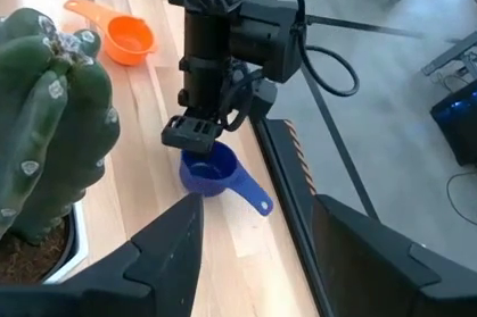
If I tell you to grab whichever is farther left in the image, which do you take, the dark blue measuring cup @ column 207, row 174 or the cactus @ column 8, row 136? The cactus.
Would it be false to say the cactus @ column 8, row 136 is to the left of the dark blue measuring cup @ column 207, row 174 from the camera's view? No.
